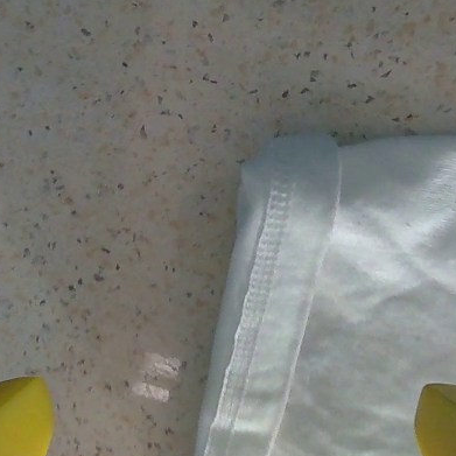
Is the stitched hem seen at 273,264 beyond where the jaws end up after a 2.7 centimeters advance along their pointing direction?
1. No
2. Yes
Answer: 2.
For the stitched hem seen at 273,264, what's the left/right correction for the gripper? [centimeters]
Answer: right by 1.1 centimeters
